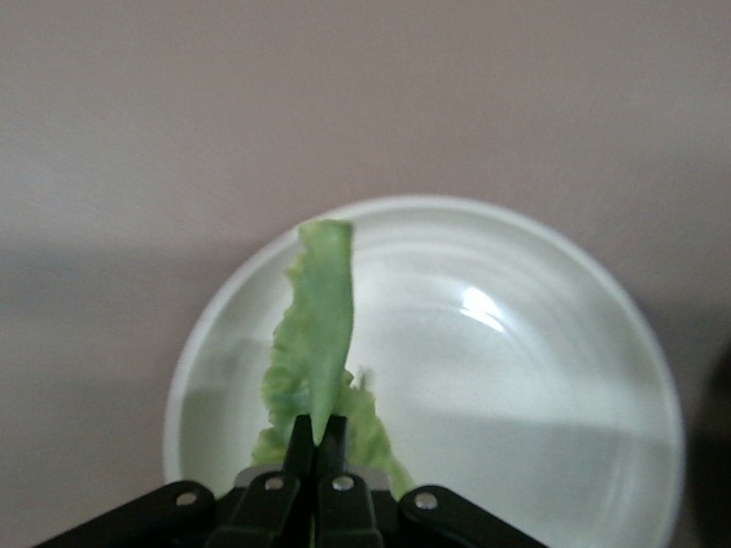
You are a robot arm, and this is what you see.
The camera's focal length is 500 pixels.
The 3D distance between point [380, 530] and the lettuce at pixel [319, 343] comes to 2.3 inches.
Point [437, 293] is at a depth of 8.5 inches.
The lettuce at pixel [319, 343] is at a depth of 5.9 inches.
